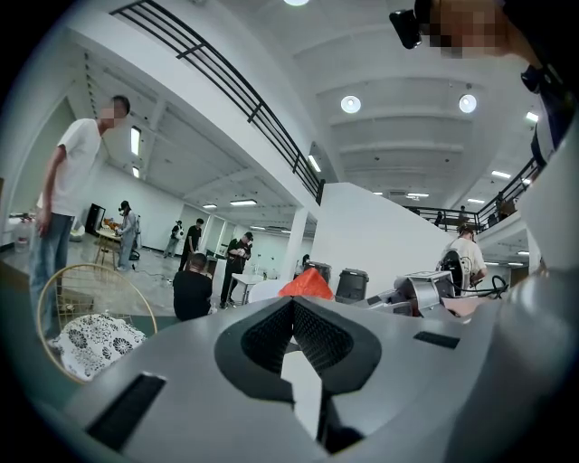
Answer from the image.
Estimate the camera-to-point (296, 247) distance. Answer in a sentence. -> Along the camera's viewing axis, point (296, 247) is 326 centimetres out.
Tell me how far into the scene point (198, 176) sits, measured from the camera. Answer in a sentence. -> Point (198, 176) appears at a camera distance of 328 centimetres.
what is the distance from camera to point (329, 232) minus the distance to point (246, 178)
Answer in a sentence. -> Relative to the camera, point (329, 232) is deeper than point (246, 178) by 117 centimetres.
